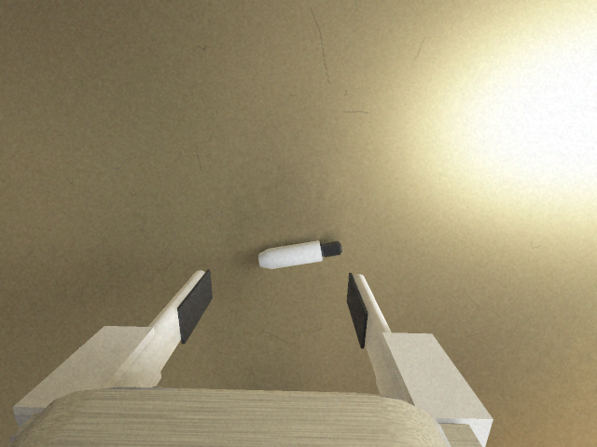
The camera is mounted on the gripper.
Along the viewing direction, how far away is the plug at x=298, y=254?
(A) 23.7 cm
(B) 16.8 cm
(B) 16.8 cm
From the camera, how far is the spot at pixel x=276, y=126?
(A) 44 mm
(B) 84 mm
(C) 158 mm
(C) 158 mm
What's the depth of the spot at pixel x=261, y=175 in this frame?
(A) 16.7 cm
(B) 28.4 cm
(A) 16.7 cm
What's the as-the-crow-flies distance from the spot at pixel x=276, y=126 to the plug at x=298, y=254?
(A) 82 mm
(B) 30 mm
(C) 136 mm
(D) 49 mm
(A) 82 mm
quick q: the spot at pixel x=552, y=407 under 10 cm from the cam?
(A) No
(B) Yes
(A) No
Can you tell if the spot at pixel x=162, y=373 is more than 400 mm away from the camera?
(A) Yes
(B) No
(B) No
